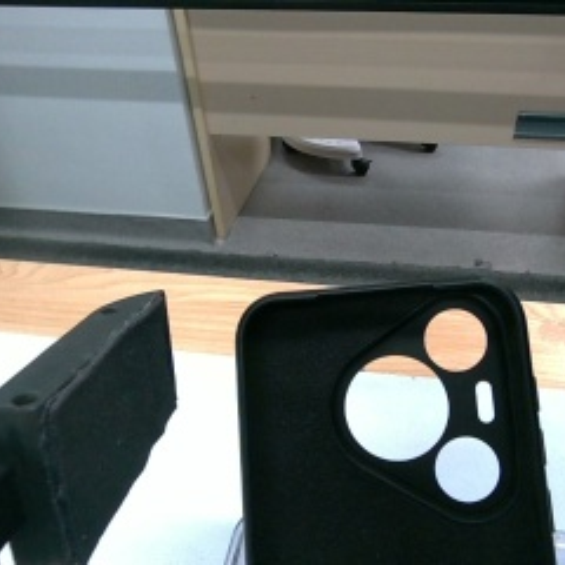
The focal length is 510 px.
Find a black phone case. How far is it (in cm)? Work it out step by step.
Location: (342, 507)
Endpoints: (240, 434), (537, 421)
Apparent size = √((537 - 240)² + (434 - 421)²) = 297 px
Real size ≈ 7.8 cm
Depth = focal length × real size / apparent size = 510 × 7.8 / 297 = 13.4 cm
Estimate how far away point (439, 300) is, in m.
0.141
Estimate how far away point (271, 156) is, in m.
1.988
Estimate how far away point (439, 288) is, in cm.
13.9
